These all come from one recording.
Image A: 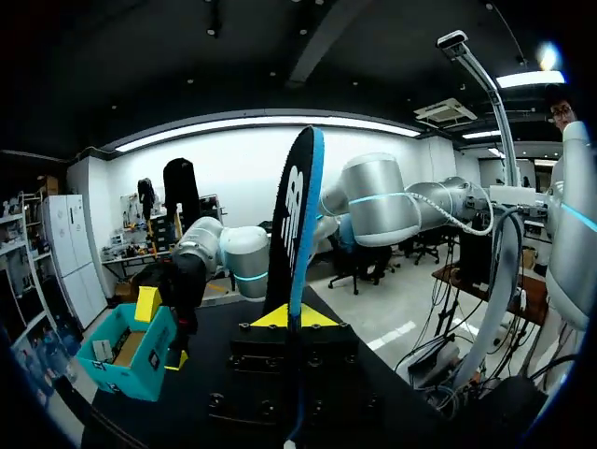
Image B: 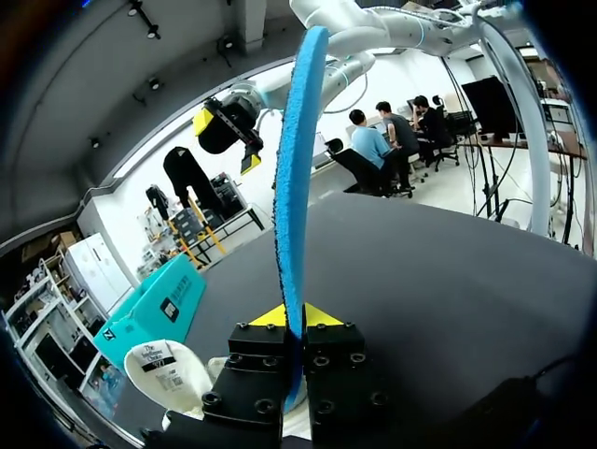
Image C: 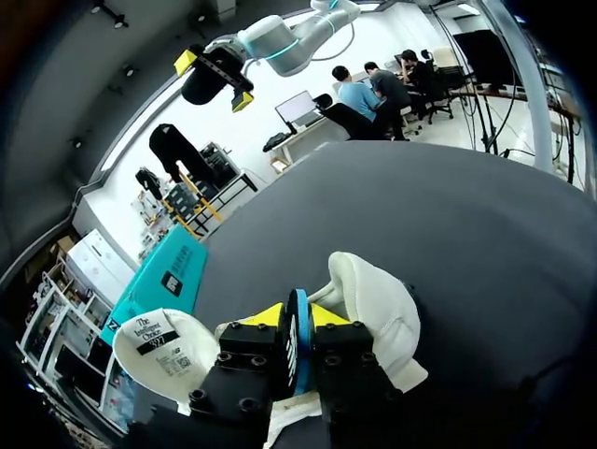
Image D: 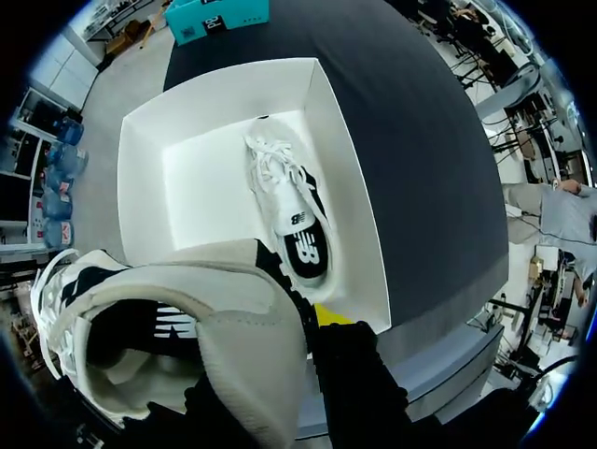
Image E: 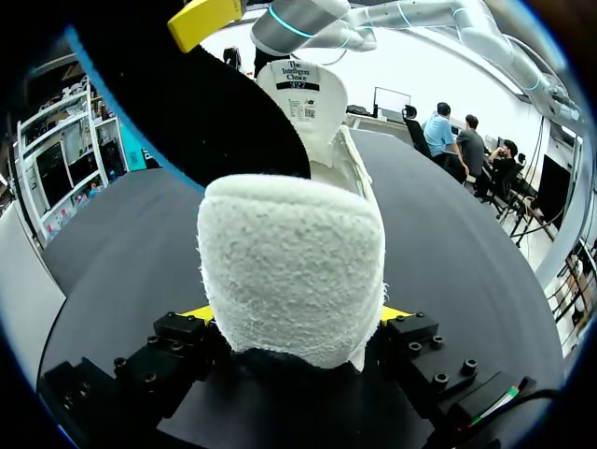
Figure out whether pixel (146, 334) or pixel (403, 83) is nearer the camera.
The nearer one is pixel (146, 334).
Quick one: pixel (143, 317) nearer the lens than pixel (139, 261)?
Yes.
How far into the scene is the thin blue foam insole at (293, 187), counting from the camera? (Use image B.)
Close to 0.06 metres.
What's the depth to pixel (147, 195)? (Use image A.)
Depth: 2.00 metres.
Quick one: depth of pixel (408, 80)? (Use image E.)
2.08 metres from the camera.
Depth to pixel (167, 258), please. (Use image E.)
About 0.17 metres from the camera.
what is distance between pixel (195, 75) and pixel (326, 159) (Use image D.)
roughly 0.39 metres
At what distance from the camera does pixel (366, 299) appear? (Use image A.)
2.10 metres from the camera.
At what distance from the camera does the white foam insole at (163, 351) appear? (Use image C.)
That's 0.10 metres.
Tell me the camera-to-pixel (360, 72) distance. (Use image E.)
The depth is 2.18 metres.
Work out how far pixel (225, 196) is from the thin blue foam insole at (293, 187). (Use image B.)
I'd say 2.76 metres.
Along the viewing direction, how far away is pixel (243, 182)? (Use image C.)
The camera is 2.99 metres from pixel (243, 182).
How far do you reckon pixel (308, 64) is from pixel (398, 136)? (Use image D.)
I'd say 0.26 metres.
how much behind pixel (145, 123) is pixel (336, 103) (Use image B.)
About 0.78 metres.
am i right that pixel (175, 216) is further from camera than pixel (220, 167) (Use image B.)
No.
